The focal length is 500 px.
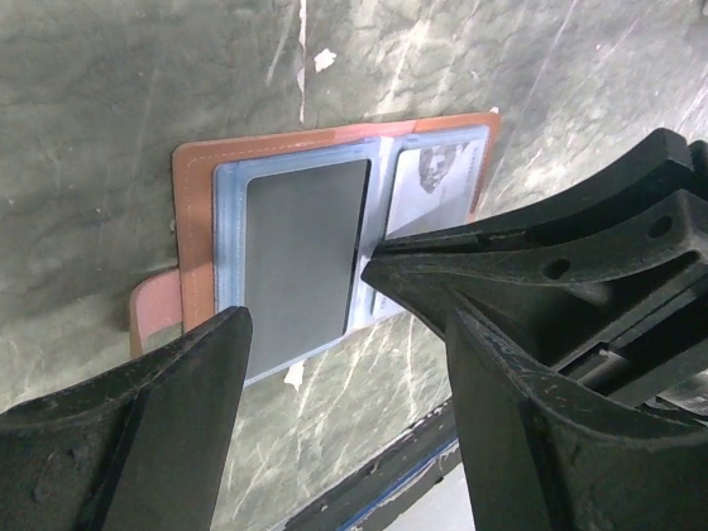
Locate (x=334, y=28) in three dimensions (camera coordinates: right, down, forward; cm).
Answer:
(-0.6, -7.8, 16.1)

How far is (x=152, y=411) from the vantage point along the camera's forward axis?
84mm

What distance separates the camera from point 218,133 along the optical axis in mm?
152

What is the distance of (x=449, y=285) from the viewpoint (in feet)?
0.62

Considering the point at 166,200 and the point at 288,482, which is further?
the point at 288,482

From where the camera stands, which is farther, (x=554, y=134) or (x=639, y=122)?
(x=639, y=122)

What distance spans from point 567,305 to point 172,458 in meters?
0.14

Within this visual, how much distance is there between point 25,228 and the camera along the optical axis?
0.424ft

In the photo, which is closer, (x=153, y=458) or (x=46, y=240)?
(x=153, y=458)

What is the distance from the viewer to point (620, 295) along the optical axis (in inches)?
6.10

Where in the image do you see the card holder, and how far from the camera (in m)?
(197,205), 0.158 m

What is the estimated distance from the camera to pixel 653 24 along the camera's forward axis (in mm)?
317

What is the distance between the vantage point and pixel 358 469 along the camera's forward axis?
33.3cm

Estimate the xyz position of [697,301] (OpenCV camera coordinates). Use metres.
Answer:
(0.102, 0.011, 0.144)

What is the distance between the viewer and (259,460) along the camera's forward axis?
0.25 m

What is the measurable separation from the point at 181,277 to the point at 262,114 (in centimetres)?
6.0

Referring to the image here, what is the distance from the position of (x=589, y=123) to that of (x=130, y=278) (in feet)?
0.98

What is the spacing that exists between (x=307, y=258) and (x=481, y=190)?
114 millimetres
